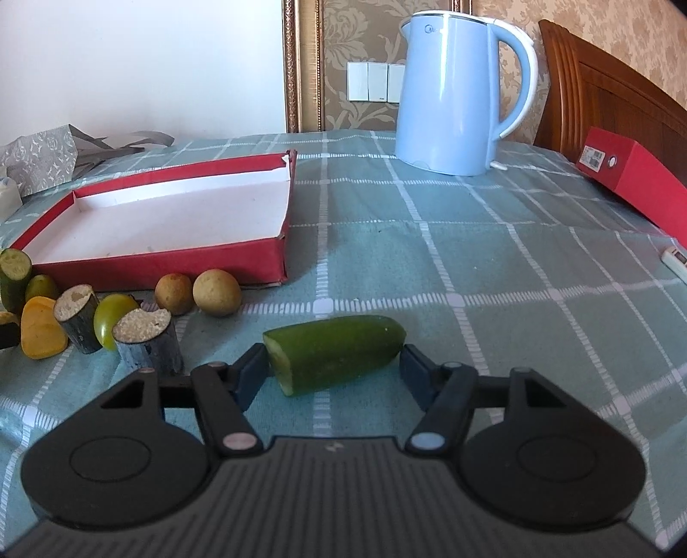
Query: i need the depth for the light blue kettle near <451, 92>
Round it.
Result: approximately 0.35 meters
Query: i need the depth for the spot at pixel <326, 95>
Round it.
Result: approximately 0.62 meters
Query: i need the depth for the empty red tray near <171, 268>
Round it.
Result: approximately 0.20 meters
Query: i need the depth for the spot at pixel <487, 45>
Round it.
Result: approximately 0.31 meters
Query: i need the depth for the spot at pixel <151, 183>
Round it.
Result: approximately 0.34 meters
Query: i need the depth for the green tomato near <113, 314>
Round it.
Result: approximately 0.15 meters
